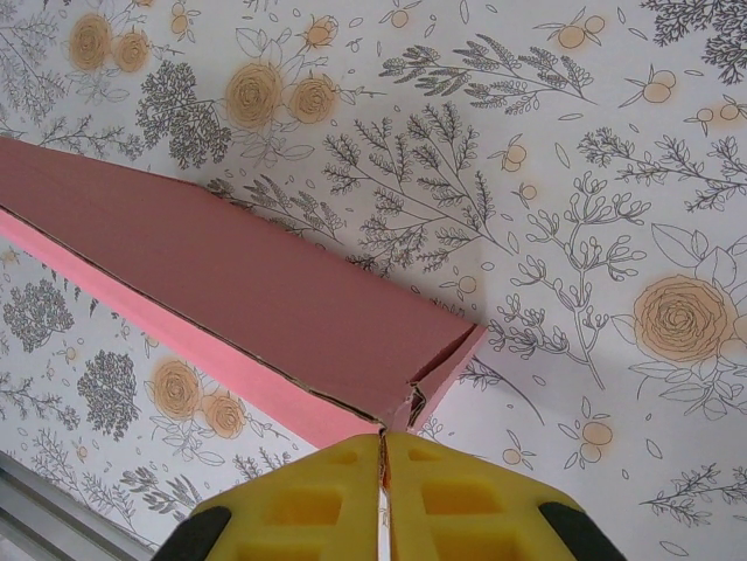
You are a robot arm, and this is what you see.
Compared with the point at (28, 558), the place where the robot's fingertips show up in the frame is higher.
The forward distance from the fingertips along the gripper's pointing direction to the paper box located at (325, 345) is 4.0 cm.
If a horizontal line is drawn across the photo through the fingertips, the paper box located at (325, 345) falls above it.
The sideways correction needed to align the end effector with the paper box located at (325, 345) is 1.6 cm left.
